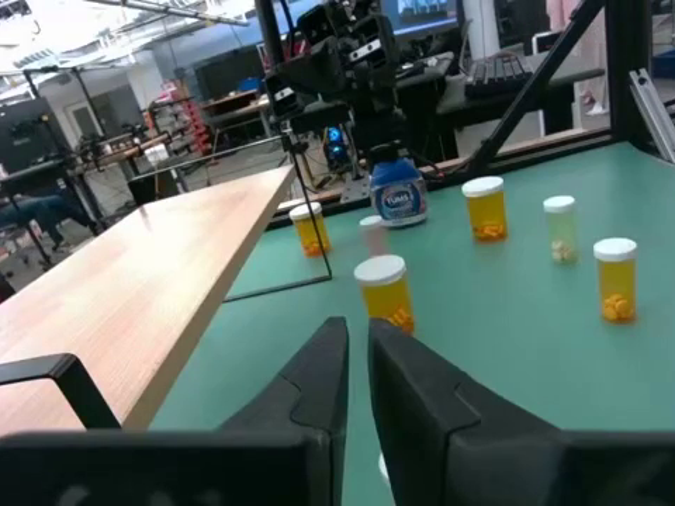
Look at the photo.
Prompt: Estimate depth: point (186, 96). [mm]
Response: About 3997 mm

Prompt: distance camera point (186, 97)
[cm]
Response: About 397.1 cm

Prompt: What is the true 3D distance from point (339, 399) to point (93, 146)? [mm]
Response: About 4358 mm

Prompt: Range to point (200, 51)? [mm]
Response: About 4152 mm

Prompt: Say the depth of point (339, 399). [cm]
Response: About 6.8 cm

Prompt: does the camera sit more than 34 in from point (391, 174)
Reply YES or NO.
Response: NO

